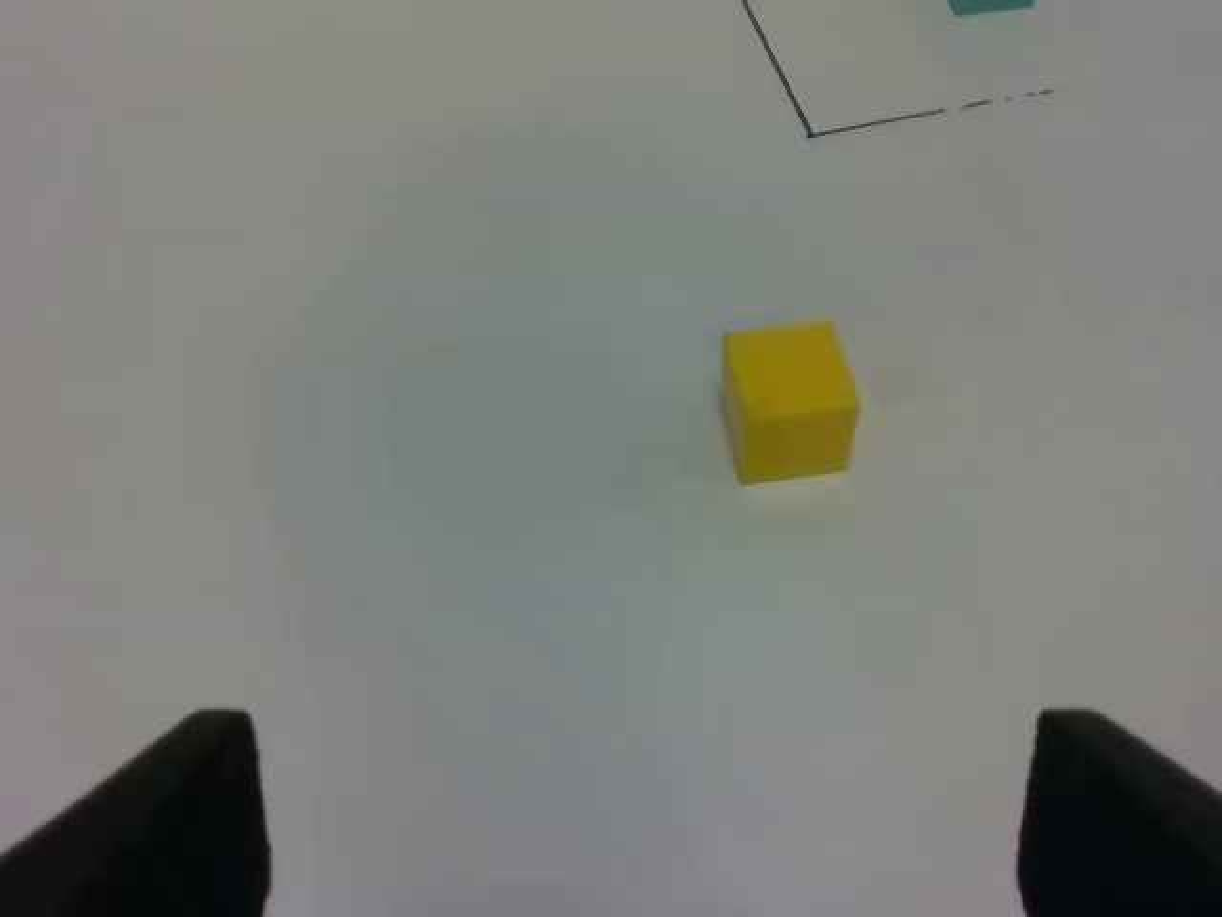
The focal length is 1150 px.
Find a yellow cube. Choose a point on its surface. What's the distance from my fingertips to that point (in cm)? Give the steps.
Where the fingertips would meet: at (653, 748), depth ~ 12.4 cm
Yellow cube: at (791, 405), depth ~ 39.2 cm
Ahead = object depth - fingertip depth = 39.2 - 12.4 = 26.8 cm
Right of the fingertips ~ 5.4 cm
Down from the fingertips ~ -5.0 cm
Total distance = sqrt(ahead**2 + right**2 + down**2) = sqrt(26.8**2 + 5.4**2 + (-5.0)**2) = 27.8 cm
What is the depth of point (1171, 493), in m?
0.42
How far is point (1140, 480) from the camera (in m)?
0.42
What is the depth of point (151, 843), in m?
0.10
